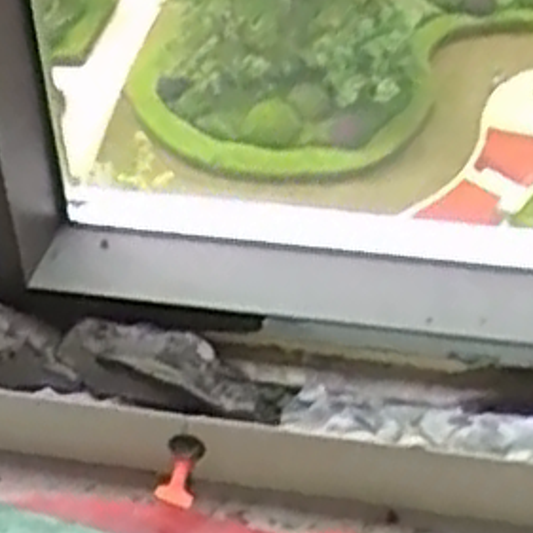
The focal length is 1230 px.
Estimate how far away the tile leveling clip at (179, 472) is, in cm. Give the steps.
Edge pixels: (191, 435), (171, 505)
Actual span ≈ 6.3 cm
Apparent span = √((191 − 171)² + (505 − 435)²) = 73 px
Depth = focal length × actual span ÷ apparent span = 1230 × 6.3 ÷ 73 = 106.2 cm
